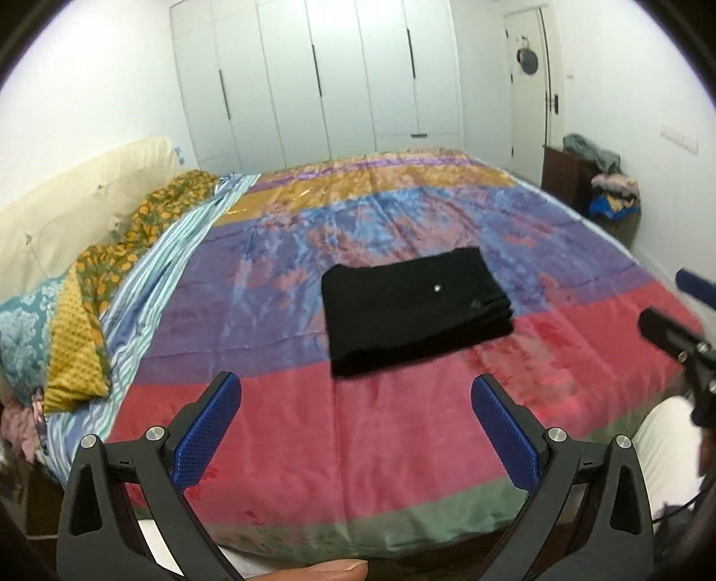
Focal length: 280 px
[INFO] farther from viewpoint the spot at (459, 419) vs the spot at (554, 270): spot at (554, 270)
[INFO] camera range to the spot at (400, 303) (inches): 18
[INFO] the spot at (182, 252) z distance from camera (inches): 30
[INFO] depth reading for the spot at (372, 173) (inches): 46
[INFO] measured depth of the spot at (351, 99) (inches): 73
[INFO] the spot at (366, 187) range from camera (inches): 40
[INFO] line length the spot at (366, 187) to the spot at (351, 99) (inches): 57
